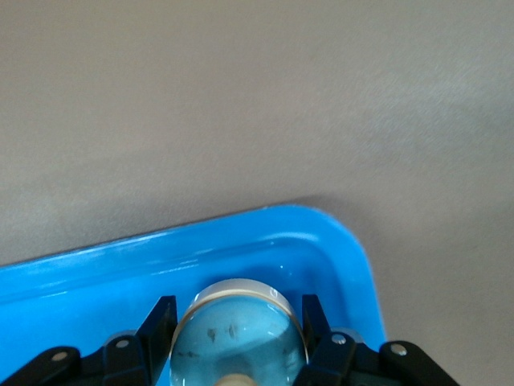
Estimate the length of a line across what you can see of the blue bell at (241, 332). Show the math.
Actual size ≈ 5.5 cm
Edge pixels: (174, 332), (302, 332)
Size in pixels = 302 − 174 = 128 px
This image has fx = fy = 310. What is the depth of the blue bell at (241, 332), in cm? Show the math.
Depth = focal length × actual size / size in pixels = 310 × 5.5 / 128 = 13.3 cm
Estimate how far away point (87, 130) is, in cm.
17.8
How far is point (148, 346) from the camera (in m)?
0.117
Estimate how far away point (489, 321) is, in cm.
16.3
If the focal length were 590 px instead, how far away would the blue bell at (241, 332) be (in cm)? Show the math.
Depth = focal length × actual size / size in pixels = 590 × 5.5 / 128 = 25.4 cm
